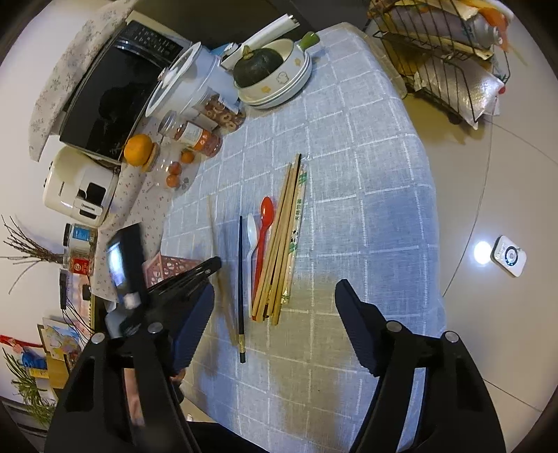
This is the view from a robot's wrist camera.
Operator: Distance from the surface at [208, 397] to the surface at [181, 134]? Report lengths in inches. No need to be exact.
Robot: Just about 22 inches.
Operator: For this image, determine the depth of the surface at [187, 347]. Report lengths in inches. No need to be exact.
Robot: About 3 inches.
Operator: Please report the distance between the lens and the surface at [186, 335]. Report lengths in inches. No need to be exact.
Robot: The camera is 3 inches from the surface at [186, 335].
